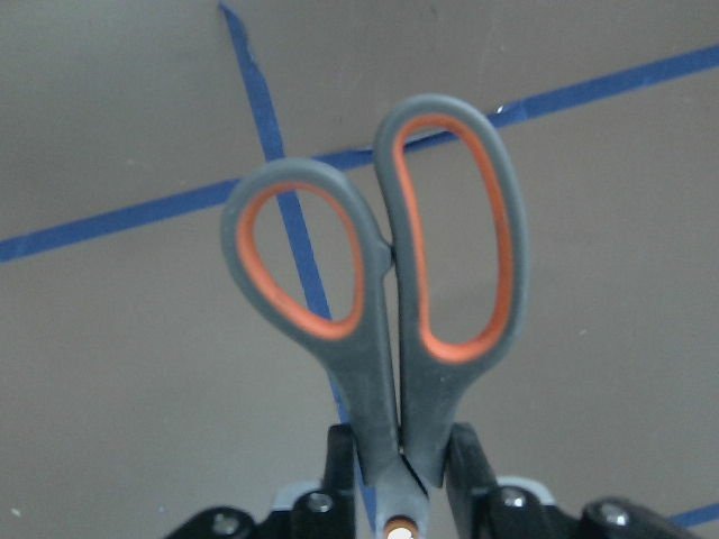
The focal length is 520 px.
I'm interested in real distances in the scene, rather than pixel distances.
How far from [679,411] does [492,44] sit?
0.21 metres

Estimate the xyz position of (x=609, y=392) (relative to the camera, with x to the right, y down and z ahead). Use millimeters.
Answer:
(129, 63, 271)

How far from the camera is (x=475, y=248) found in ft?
0.84

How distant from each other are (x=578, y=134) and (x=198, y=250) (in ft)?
0.62

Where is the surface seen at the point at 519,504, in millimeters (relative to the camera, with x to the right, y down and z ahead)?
(34, 50, 111)

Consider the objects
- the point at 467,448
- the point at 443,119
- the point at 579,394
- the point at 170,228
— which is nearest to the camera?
the point at 467,448

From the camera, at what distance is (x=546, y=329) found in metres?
0.26

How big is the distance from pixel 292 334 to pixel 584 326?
179mm

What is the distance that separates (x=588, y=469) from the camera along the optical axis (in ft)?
0.91

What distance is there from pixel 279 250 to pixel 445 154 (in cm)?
9.2

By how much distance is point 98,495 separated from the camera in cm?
26.9

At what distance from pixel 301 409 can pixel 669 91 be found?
0.775 ft

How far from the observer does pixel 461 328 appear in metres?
0.26

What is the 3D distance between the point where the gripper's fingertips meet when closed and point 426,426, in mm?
20

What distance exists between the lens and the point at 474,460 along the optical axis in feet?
0.44

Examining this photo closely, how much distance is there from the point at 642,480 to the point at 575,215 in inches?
5.90

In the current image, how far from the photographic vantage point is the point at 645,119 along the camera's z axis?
0.816 ft

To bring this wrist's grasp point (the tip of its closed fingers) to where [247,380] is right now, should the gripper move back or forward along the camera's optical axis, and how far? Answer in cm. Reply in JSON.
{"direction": "forward", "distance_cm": 10.1}

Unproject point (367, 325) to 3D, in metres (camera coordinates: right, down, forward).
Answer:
(0.002, 0.015, 0.141)

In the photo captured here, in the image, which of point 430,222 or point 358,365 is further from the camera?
point 430,222

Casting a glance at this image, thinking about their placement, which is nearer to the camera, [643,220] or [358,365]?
[358,365]

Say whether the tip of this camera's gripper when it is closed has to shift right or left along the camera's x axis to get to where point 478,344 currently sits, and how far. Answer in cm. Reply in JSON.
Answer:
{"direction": "right", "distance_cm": 2.2}

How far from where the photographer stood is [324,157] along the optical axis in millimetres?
245

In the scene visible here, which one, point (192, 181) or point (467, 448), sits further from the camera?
point (192, 181)

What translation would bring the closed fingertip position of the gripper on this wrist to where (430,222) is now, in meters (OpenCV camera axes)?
(0.022, -0.081, 0.092)

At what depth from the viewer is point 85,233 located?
0.25 m

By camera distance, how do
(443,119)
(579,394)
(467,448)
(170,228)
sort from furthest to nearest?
(579,394) → (170,228) → (443,119) → (467,448)
